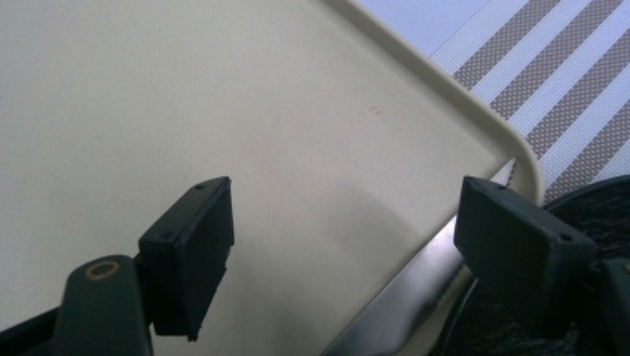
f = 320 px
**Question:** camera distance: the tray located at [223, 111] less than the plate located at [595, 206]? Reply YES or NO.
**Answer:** NO

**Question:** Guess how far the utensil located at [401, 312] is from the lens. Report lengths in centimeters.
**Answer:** 13.5 centimeters

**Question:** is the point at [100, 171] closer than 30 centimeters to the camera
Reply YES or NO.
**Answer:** YES

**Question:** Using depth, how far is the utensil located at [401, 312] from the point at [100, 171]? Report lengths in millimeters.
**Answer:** 153 millimeters

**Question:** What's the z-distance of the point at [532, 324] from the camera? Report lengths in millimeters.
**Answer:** 69 millimeters

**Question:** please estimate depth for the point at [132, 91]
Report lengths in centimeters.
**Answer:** 16.3 centimeters

